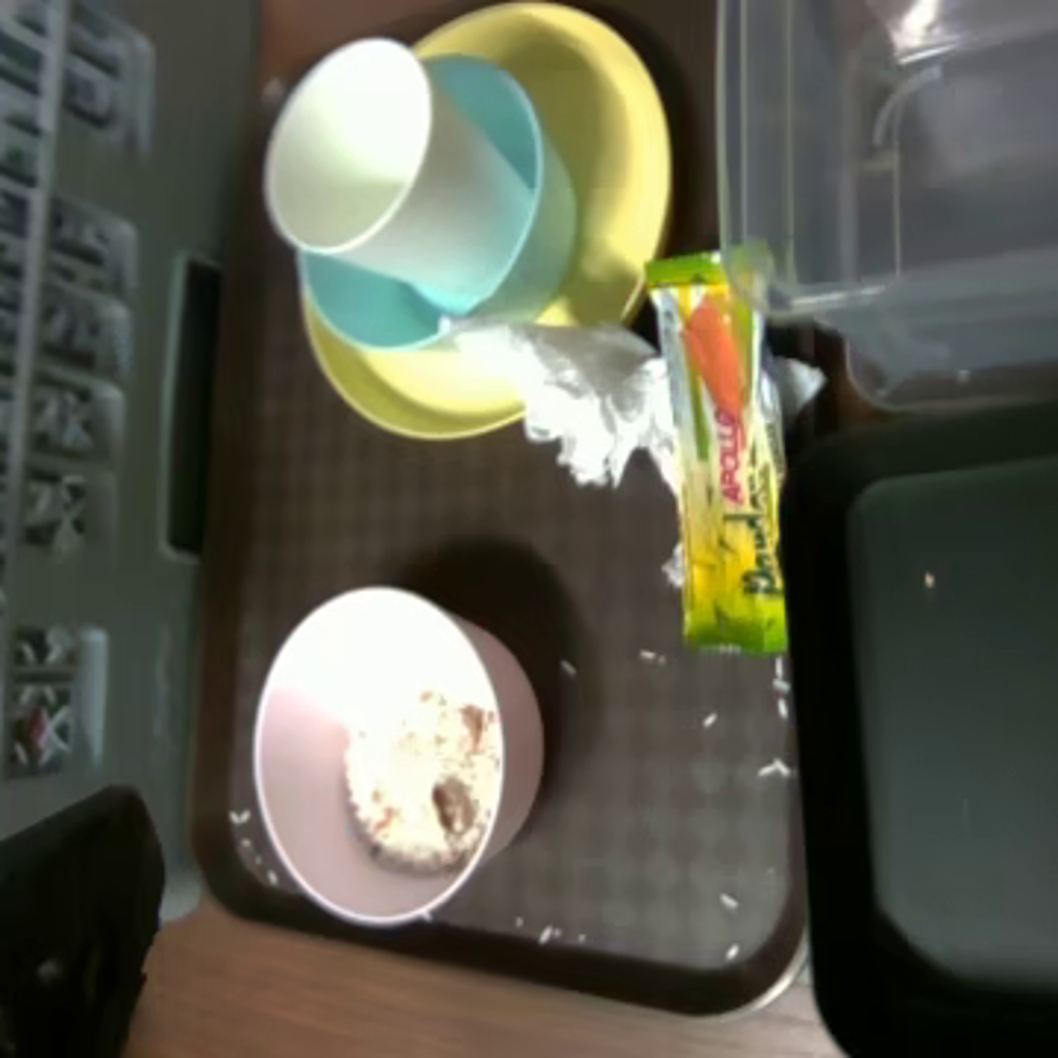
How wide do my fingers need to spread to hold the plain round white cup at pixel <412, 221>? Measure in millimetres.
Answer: The plain round white cup at pixel <412, 221>: about 65 mm.
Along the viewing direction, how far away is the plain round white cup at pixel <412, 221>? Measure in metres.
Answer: Around 0.325 m.
